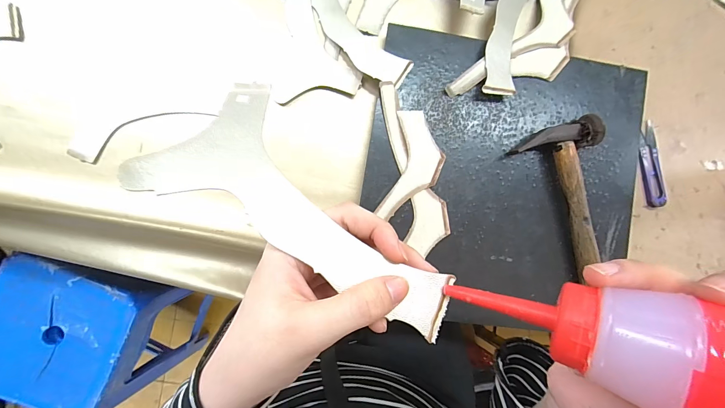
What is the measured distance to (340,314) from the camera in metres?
0.148

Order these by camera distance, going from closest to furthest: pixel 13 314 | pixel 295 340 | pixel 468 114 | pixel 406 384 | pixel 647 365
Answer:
pixel 647 365 < pixel 295 340 < pixel 468 114 < pixel 406 384 < pixel 13 314

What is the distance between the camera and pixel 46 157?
0.322 meters

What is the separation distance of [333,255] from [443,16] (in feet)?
1.079

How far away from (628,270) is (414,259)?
9.3cm

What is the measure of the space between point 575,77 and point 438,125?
0.165 m

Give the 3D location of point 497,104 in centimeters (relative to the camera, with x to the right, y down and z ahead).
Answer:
(14.5, -10.7, 34.4)

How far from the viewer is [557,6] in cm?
36.3

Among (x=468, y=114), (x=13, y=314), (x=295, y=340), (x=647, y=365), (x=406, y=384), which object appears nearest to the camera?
(x=647, y=365)

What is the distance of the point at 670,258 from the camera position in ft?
1.242

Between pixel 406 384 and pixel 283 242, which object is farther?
pixel 406 384

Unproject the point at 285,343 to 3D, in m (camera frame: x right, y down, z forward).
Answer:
(-0.035, 0.064, 0.147)

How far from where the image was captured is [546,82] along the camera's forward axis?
0.348 meters

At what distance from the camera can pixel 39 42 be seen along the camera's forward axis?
12.88 inches

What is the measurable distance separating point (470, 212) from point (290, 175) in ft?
0.648

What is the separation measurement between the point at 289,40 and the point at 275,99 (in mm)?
68

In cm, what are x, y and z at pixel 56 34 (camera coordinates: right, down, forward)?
(-31.5, -17.5, 32.9)

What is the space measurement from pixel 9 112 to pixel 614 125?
63.2cm

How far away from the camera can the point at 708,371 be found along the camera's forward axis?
0.102 meters

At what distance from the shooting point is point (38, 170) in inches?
12.67

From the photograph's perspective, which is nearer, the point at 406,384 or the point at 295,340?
the point at 295,340

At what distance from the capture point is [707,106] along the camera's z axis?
0.388 metres

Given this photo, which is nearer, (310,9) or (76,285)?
(310,9)
